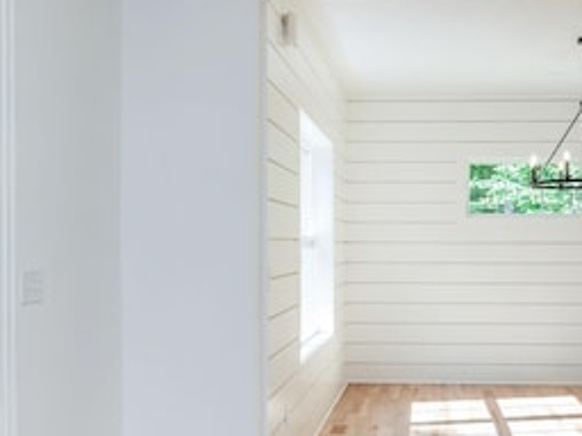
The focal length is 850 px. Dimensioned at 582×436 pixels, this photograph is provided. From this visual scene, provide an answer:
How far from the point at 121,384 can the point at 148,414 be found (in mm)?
169

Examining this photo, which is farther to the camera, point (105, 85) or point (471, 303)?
point (471, 303)

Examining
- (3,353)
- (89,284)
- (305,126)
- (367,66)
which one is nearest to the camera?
(3,353)

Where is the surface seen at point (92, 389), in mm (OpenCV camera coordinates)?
(-757, 661, 3302)

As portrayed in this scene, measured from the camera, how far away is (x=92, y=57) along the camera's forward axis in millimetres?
3374

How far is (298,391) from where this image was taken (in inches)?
184

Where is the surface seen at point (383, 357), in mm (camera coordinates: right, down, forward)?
(807, 1219, 7283)

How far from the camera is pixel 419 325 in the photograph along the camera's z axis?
727cm

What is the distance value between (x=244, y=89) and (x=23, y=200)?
1.16 meters

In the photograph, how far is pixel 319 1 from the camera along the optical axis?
4.65m

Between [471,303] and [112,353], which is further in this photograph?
[471,303]

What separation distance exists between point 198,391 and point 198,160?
3.20 ft

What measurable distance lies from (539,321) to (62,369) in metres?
5.05

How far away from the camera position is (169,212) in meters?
3.63

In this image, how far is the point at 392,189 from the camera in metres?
7.33

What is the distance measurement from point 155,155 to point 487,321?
172 inches

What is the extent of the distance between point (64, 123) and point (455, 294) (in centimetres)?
481

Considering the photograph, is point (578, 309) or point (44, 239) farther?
point (578, 309)

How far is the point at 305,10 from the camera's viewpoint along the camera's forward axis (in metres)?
4.72

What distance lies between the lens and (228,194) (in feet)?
11.8

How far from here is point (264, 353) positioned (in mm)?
3616

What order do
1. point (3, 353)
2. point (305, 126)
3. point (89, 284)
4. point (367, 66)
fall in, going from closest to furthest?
point (3, 353) → point (89, 284) → point (305, 126) → point (367, 66)

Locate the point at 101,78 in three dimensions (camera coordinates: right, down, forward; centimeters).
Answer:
(-74, -55, 346)
